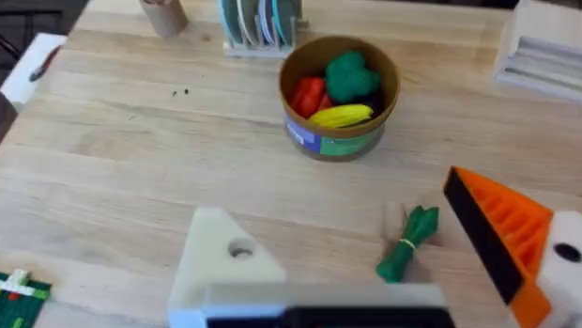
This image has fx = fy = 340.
Checking the surface at (x=423, y=164) against the green vegetable seen at (x=408, y=242), the farther from the camera turns out to be the surface at (x=423, y=164).
From the viewpoint of this photo, the surface at (x=162, y=247) is 41.8 centimeters away.
In this image, the depth of the bucket seen at (x=337, y=143) is roughly 39.3 centimeters.
The z-distance from the camera to the surface at (x=113, y=29) is 59.6 centimeters.
Along the optical axis, the surface at (x=182, y=162) is offset behind the surface at (x=347, y=265) by 7.1 centimeters.
The z-distance from the camera to the surface at (x=153, y=273) is 40.5 centimeters.
The distance of the bucket seen at (x=337, y=143) from the green vegetable seen at (x=408, y=242) is about 13.5 centimeters.
